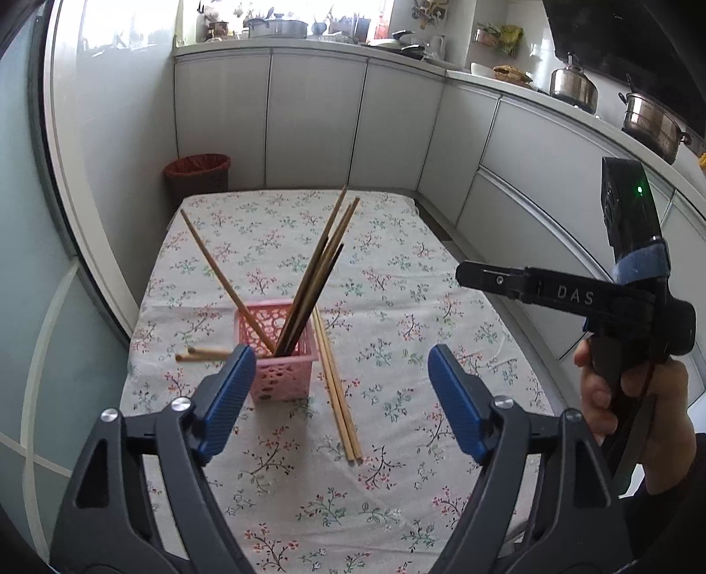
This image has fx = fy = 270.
Prompt: Depth to the spot at pixel (367, 249), please. Reply in plain English.
Response: The spot at pixel (367, 249) sits 53 cm from the camera.

Prompt: the depth at the spot at pixel (470, 406)? Reply in plain English.
Response: The camera is separated from the spot at pixel (470, 406) by 8 cm.

Prompt: Checking: how far is the spot at pixel (326, 73) from my camera right now? Reply in plain English.
Response: The spot at pixel (326, 73) lies at roughly 88 cm from the camera.

